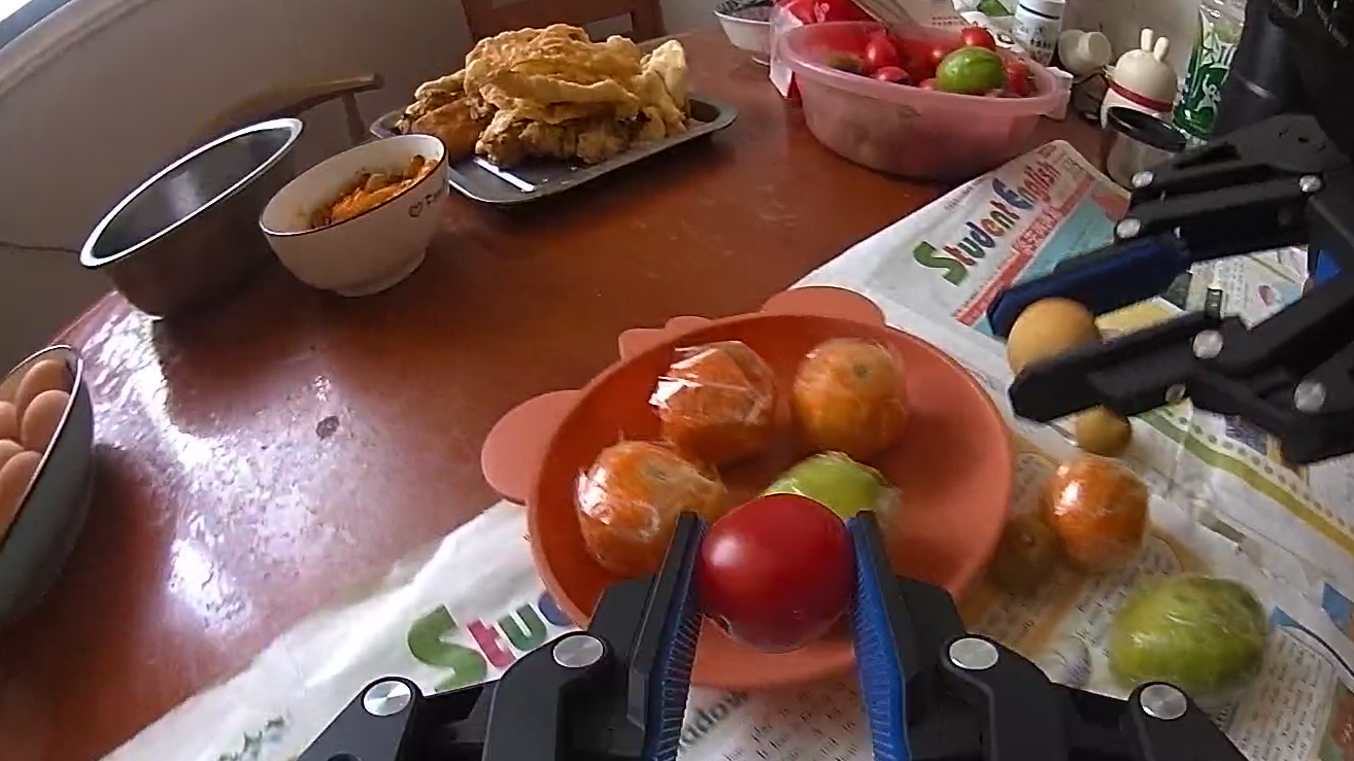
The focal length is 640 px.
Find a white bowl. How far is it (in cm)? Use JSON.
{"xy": [358, 256], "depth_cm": 26.1}
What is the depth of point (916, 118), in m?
0.36
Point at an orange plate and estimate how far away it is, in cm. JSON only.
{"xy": [953, 461], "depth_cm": 21.2}
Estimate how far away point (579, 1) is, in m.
0.99
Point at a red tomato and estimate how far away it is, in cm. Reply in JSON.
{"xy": [775, 563], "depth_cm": 10.3}
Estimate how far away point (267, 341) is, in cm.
26.5
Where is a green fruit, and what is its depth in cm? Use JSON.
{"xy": [1193, 633], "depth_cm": 13.8}
